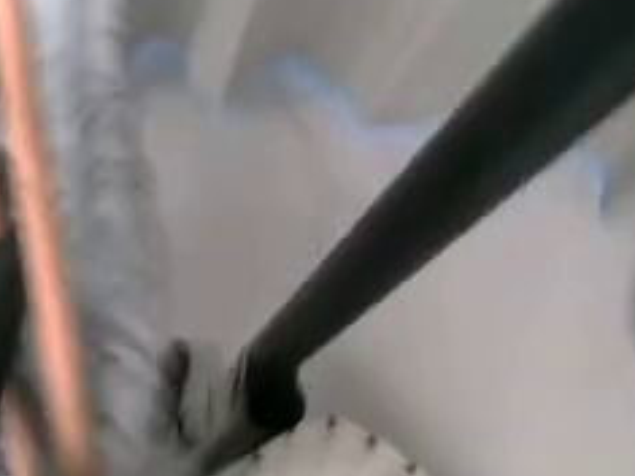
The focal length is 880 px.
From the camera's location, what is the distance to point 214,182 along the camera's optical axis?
1.209 m

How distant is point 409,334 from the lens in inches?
48.05

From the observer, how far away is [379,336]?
47.58 inches

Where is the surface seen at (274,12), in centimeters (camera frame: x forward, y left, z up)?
(109.2, 5.5, 27.9)

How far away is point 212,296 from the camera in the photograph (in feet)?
3.786

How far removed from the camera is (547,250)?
4.358 feet

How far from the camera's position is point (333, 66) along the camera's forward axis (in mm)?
1226

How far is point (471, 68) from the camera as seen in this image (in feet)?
3.779

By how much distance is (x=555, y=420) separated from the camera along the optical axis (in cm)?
124.3

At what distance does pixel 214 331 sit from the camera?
1139 millimetres
